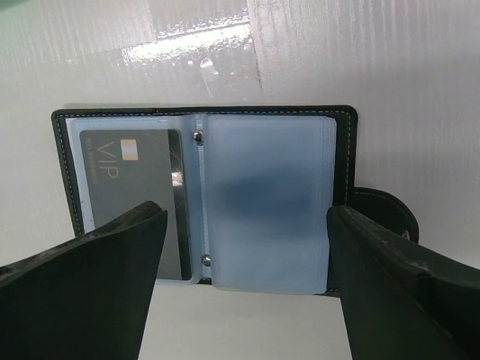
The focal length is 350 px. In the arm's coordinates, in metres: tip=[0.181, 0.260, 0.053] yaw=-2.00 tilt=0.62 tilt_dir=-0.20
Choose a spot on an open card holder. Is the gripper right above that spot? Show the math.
Open card holder: pixel (272, 190)
Going straight down, the gripper lands at: (257, 187)
Offset right in the image ≈ 0.008 m
Offset up in the image ≈ -0.001 m
Image right, in the arm's axes = (cos(yaw), sin(yaw)) = (cos(-2.00), sin(-2.00)) = (-0.416, -0.909)
Image up, in the arm's axes = (-sin(yaw), cos(yaw)) = (0.909, -0.416)
Move = offset right × image right + offset up × image up = 0.008 × (-0.416, -0.909) + (-0.001) × (0.909, -0.416) = (-0.004, -0.007) m
Target = tip + move = (0.181, 0.260) + (-0.004, -0.007) = (0.177, 0.253) m
Length of the move = √((-0.004)² + (-0.007)²) = 0.008 m
Lined up (within 0.02 m)? 0.008 < 0.02, so yes
